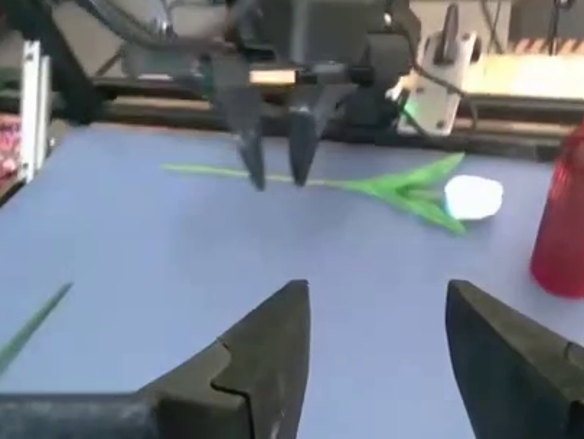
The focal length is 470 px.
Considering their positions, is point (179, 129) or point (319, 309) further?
point (179, 129)

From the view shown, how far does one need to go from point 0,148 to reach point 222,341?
8.205 ft

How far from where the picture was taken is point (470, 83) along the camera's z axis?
0.472 meters

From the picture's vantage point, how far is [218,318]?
0.360 metres

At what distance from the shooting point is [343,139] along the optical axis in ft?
1.522

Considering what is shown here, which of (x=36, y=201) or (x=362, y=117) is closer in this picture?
(x=362, y=117)

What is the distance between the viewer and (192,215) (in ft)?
1.463

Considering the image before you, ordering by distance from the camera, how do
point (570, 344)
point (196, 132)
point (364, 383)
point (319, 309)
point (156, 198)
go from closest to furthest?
point (570, 344)
point (364, 383)
point (319, 309)
point (156, 198)
point (196, 132)

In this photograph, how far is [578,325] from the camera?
28.7cm

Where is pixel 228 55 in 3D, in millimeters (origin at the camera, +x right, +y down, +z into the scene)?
(-36, -94, 275)

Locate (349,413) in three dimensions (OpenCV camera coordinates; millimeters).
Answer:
(36, 121, 287)

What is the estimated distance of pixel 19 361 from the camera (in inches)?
14.88

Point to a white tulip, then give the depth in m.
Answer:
(470, 197), 0.351 m

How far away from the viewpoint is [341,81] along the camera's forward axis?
1.001 feet

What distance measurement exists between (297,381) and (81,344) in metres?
0.334

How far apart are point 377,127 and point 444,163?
90 mm

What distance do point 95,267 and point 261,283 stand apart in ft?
0.525

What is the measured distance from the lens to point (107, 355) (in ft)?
1.184
